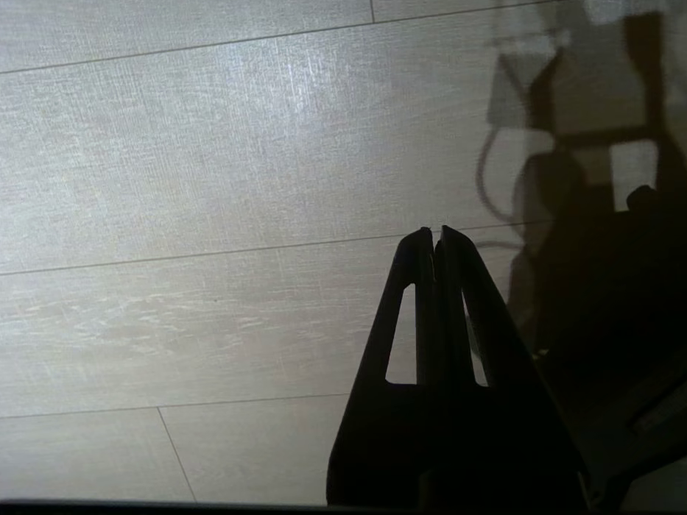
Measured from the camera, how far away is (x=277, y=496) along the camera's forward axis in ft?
2.155

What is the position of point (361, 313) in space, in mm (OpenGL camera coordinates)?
(20, -60, -521)

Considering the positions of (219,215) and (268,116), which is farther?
(219,215)

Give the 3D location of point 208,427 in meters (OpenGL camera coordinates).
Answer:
(-0.169, -0.214, -0.621)

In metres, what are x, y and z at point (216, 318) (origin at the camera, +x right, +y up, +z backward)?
(-0.139, -0.067, -0.549)

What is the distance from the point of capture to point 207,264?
52.2 centimetres

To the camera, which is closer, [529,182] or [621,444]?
[621,444]

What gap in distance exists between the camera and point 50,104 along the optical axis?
475mm

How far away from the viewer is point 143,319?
56.2 cm

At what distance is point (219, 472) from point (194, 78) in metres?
0.496

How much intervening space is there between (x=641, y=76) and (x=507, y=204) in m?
0.158

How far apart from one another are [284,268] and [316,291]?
0.136 ft

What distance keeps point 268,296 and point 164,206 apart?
5.42 inches

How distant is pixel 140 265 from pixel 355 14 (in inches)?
13.22

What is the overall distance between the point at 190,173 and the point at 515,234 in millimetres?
325

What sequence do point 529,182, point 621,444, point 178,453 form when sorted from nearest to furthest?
point 621,444 < point 529,182 < point 178,453

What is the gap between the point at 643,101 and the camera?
1.314ft

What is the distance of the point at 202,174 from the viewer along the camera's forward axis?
482 mm

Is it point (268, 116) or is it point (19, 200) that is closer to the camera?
point (268, 116)

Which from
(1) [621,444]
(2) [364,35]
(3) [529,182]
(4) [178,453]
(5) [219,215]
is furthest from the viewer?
(4) [178,453]

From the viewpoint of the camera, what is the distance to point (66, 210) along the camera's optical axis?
519 millimetres

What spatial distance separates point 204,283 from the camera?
0.532 m

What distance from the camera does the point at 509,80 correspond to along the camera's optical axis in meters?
0.410
